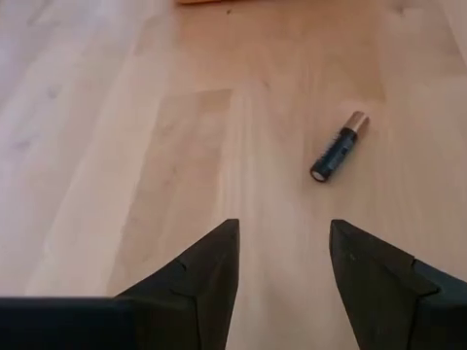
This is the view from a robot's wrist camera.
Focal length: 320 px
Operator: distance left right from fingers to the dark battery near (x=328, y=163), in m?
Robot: Right: 0.022 meters
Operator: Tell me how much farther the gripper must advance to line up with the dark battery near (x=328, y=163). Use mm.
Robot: 51 millimeters
